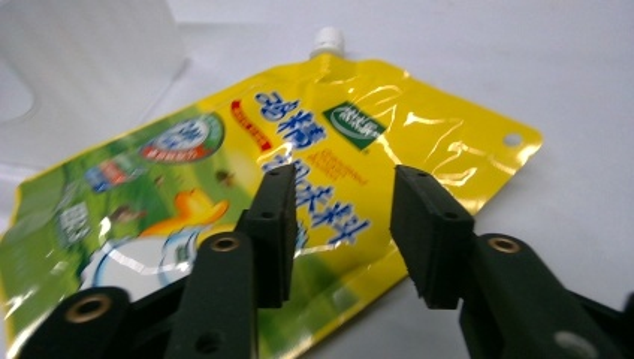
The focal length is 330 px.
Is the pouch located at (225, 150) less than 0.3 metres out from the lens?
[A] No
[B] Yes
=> [B]
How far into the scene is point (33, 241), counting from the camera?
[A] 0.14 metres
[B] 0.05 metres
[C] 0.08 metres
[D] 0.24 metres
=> [A]
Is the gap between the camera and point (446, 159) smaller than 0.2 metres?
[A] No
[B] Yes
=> [B]
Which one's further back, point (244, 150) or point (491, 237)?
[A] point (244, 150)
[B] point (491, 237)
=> [A]
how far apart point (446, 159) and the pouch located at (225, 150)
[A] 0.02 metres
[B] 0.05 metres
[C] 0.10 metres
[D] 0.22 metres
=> [C]
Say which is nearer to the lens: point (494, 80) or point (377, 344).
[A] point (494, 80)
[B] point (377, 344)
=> [B]
